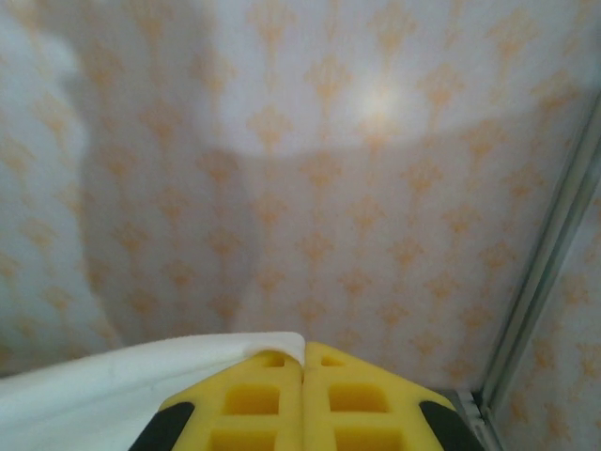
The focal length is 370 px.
Pixel (14, 218) vs pixel (583, 165): is the first one farther from the camera?
Yes
Work out how far pixel (392, 314) is from the camera's viewpoint.
The distance between the lens and pixel (392, 314) is 62.4 cm.
Roughly how far is pixel (488, 286) from pixel (352, 40) in the actual scene?
The Euclidean distance from pixel (488, 286) to pixel (352, 40) measures 43.2 cm.
What's the camera depth reading for pixel (488, 286)?
Along the camera's viewing axis, pixel (488, 286) is 59.4 cm out.
How far away does pixel (283, 85) sit from the point where this was shot?
The scene depth at pixel (283, 85) is 46.1 cm.
Which lies at the greater depth: pixel (548, 196) or pixel (352, 40)?
Of pixel (548, 196) and pixel (352, 40), the camera is farther from pixel (548, 196).
what's the real distance pixel (283, 85) to pixel (392, 314)
The Euclidean distance from pixel (283, 85) to pixel (392, 314) measures 40.7 cm.
what is distance between pixel (548, 196) and pixel (14, 218)
Measured in 3D, the distance from pixel (548, 196) to pixel (14, 218) is 78.9 cm.
